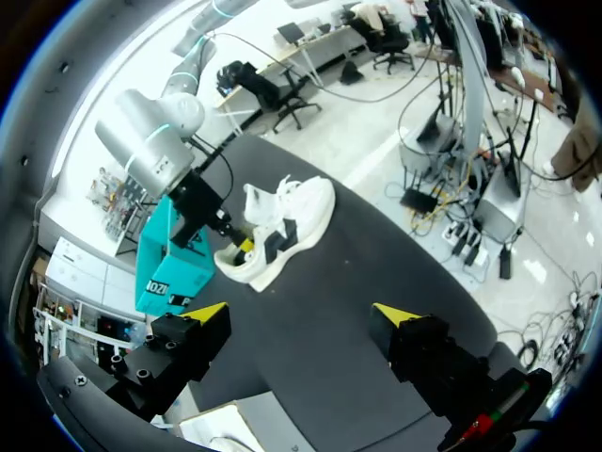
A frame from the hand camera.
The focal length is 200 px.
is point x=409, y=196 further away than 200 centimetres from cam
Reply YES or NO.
NO

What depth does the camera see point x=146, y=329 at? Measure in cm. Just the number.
168.7

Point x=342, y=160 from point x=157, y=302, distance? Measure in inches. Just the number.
61.3

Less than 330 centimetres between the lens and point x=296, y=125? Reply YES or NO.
YES

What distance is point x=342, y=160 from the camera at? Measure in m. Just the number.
1.545

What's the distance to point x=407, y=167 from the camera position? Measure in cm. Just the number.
96.8

